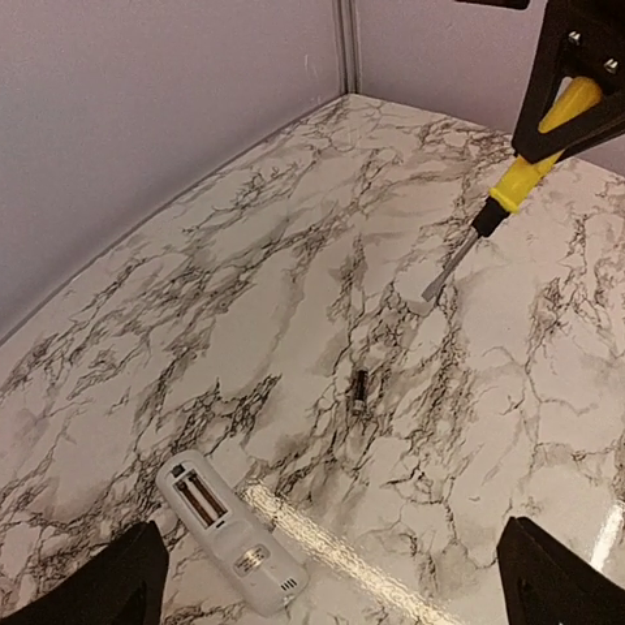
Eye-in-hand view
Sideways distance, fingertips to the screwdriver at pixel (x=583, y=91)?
Right: 0.118 meters.

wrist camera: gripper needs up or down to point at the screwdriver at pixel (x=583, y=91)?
Up.

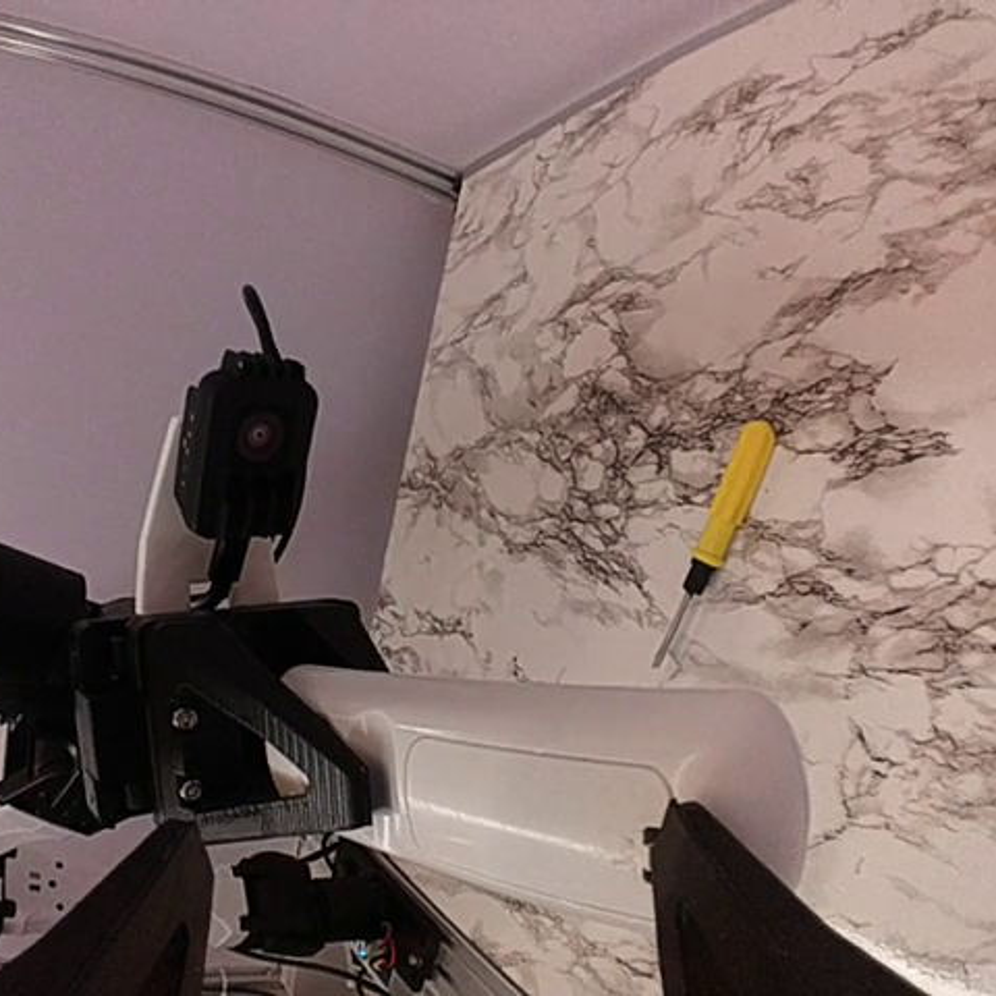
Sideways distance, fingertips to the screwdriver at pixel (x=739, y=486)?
Right: 0.169 meters.

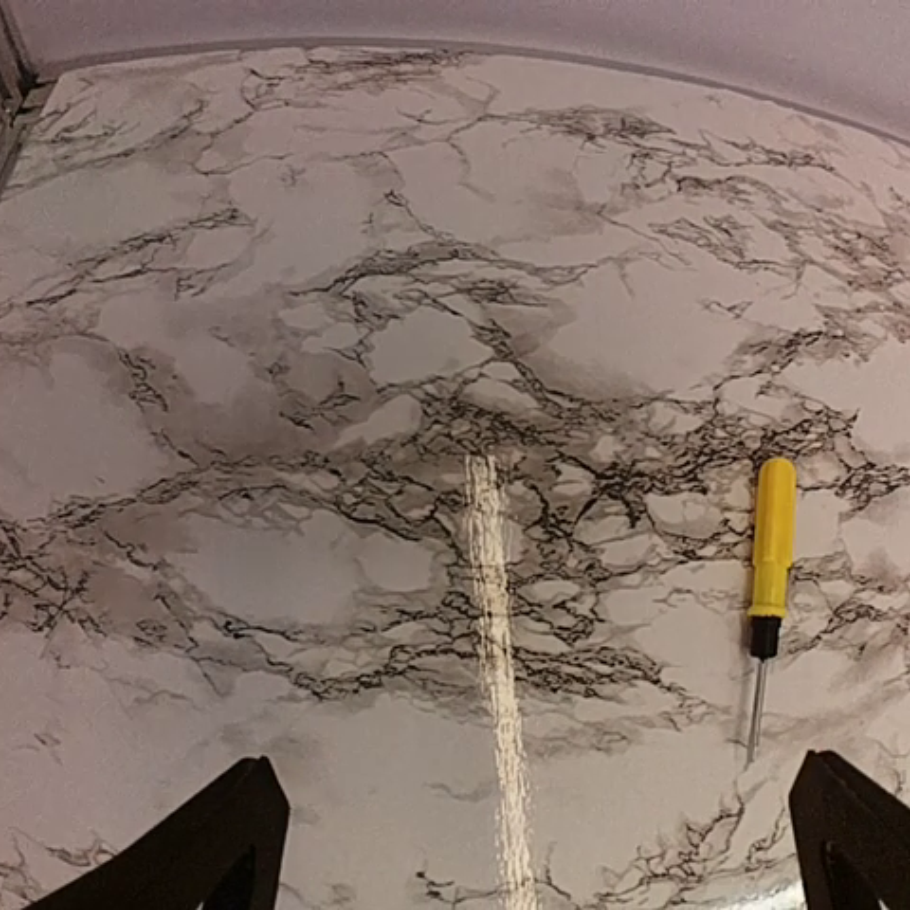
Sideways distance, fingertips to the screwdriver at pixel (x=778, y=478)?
Right: 0.119 meters.

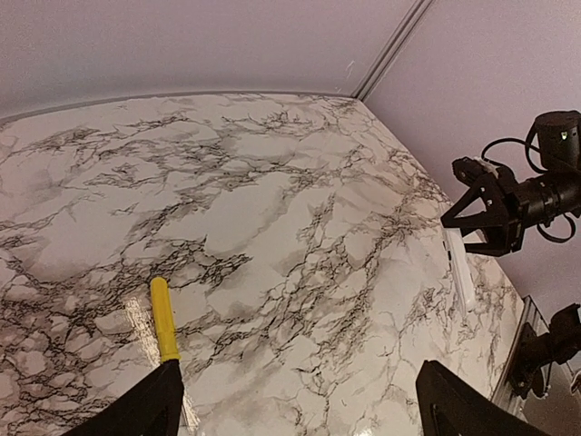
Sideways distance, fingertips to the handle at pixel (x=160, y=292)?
Left: 0.128 meters.

